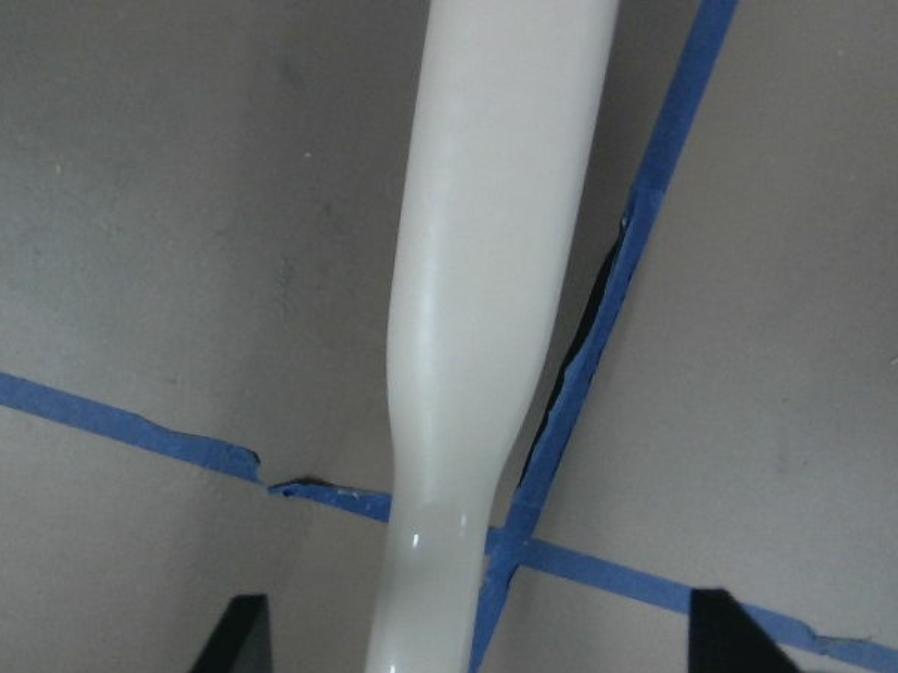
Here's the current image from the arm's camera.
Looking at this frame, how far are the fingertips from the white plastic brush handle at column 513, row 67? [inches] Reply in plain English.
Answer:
4.8 inches, roughly.
